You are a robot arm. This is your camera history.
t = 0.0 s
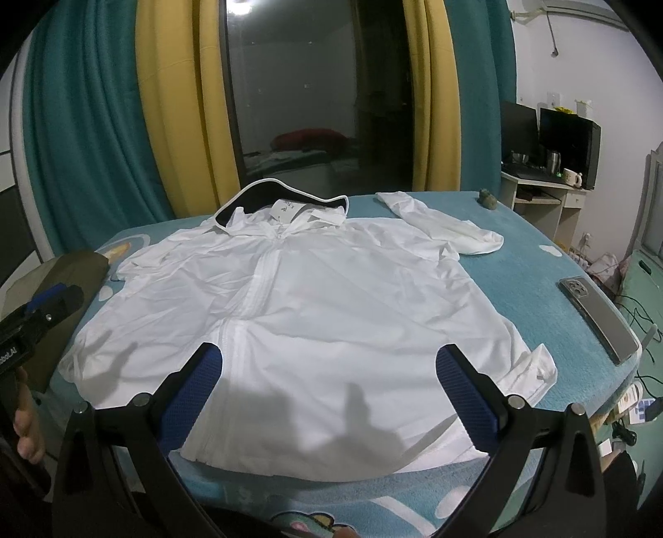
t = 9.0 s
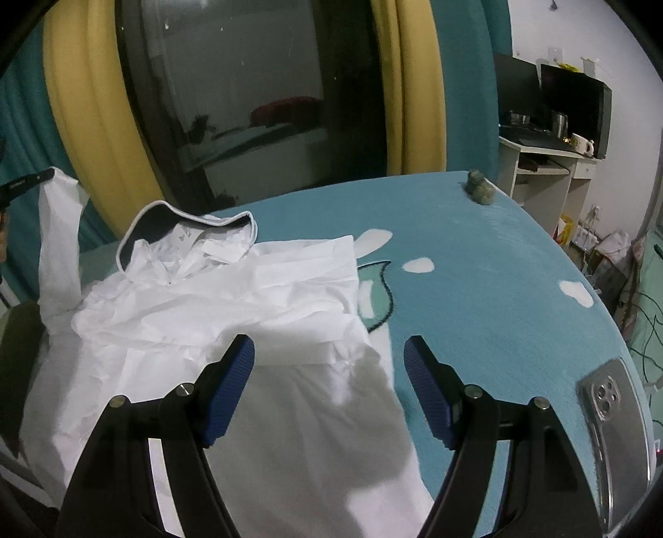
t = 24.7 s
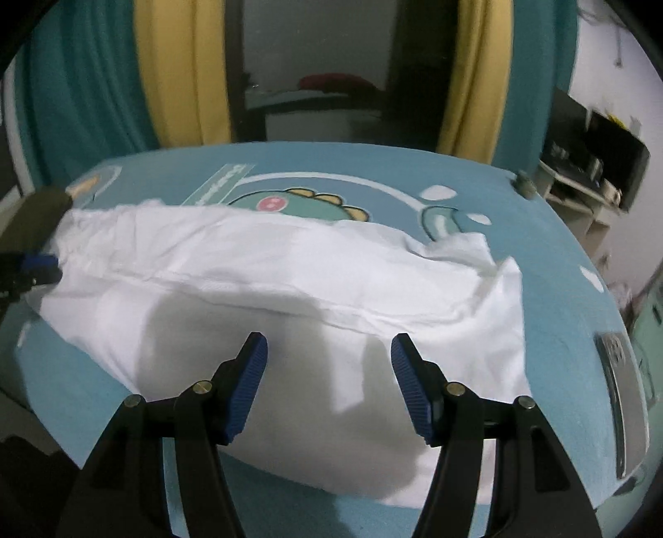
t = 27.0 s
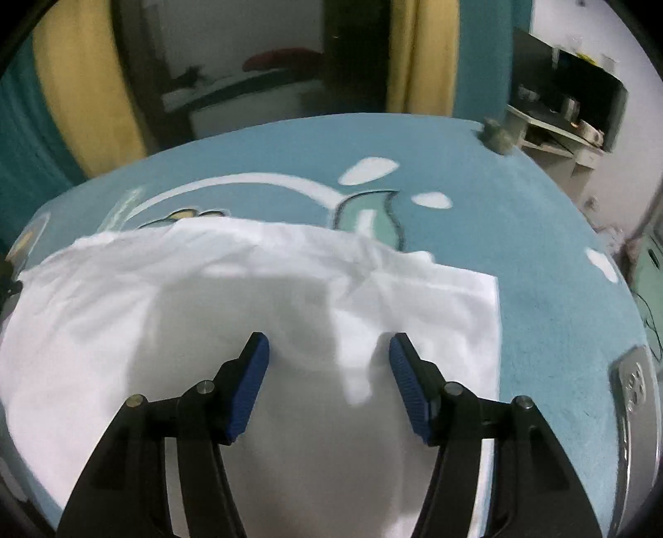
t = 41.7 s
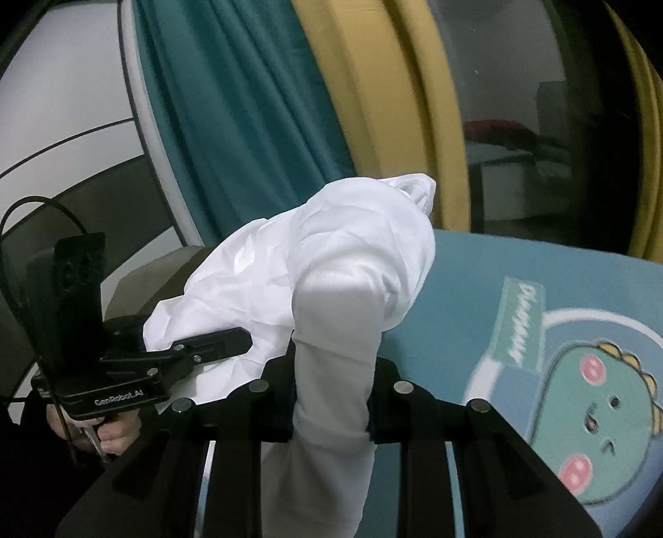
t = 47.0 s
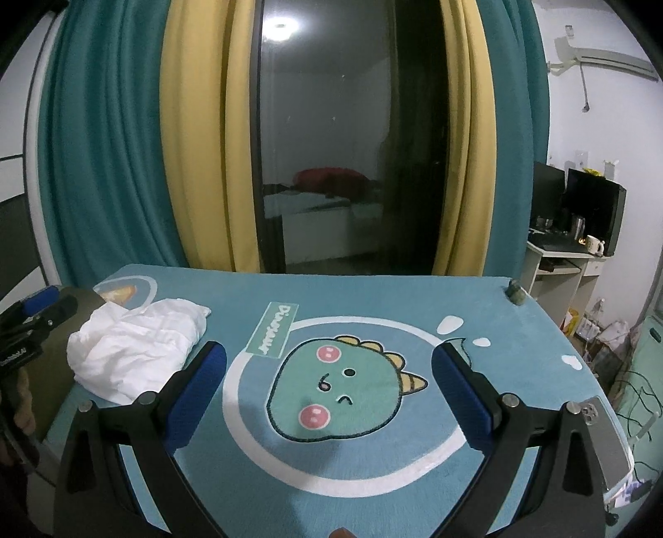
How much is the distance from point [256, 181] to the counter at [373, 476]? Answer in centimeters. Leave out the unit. 79.9
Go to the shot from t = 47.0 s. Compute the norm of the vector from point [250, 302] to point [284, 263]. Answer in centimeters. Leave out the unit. 49.7
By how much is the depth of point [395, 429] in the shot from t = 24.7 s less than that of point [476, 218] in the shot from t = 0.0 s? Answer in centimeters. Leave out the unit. 33.6
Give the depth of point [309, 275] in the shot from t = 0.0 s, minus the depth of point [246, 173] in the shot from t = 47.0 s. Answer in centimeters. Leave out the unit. -21.1
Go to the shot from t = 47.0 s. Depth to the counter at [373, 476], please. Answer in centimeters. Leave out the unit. 19.1
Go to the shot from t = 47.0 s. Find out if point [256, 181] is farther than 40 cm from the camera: Yes.
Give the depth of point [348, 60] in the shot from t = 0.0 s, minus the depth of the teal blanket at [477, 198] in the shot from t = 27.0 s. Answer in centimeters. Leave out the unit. 65.5
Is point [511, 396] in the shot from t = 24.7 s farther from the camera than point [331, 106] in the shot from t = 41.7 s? No.
